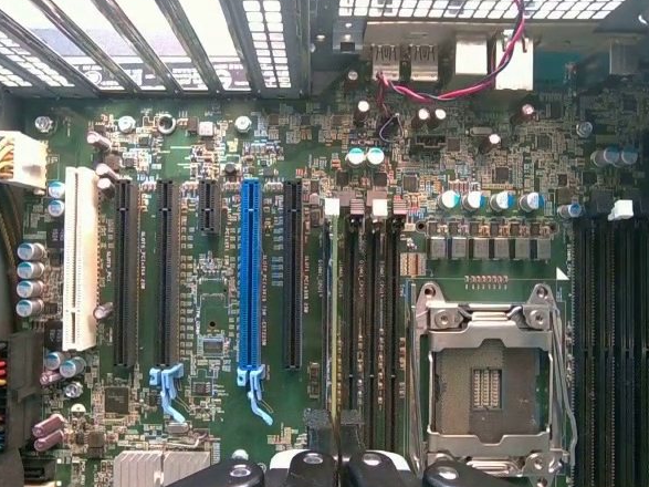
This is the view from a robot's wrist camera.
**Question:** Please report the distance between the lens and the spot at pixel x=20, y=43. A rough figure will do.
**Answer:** It's about 17cm away.

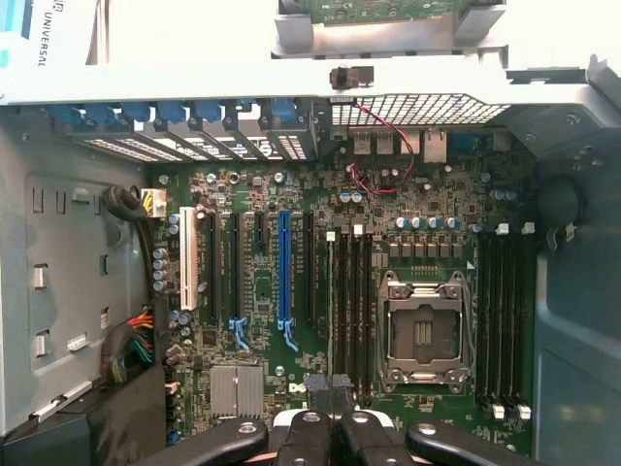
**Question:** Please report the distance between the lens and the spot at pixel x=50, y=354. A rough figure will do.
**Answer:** It's about 22cm away.

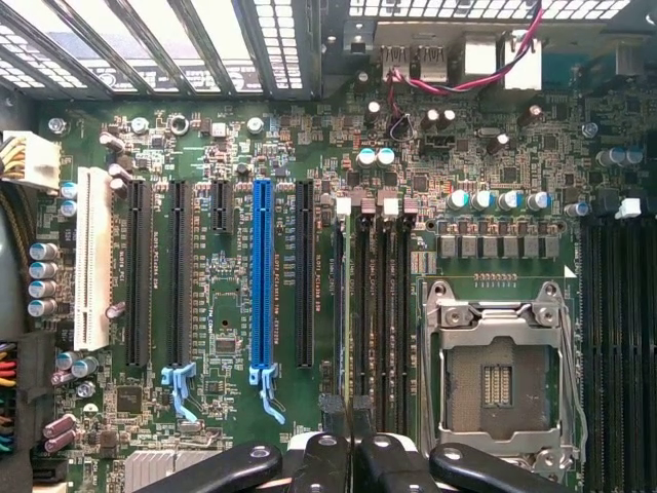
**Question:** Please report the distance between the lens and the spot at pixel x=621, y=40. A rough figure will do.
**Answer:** It's about 18cm away.

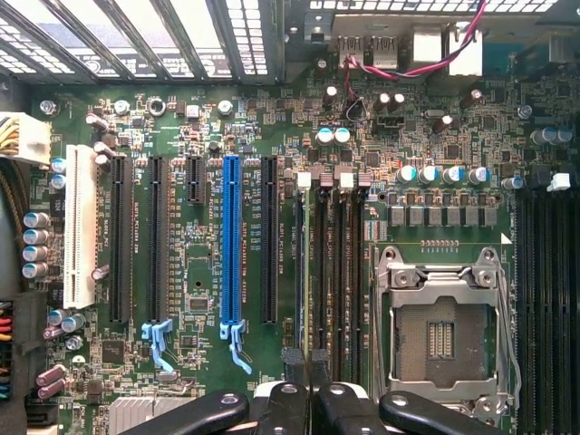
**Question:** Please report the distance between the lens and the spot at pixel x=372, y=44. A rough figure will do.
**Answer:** It's about 19cm away.

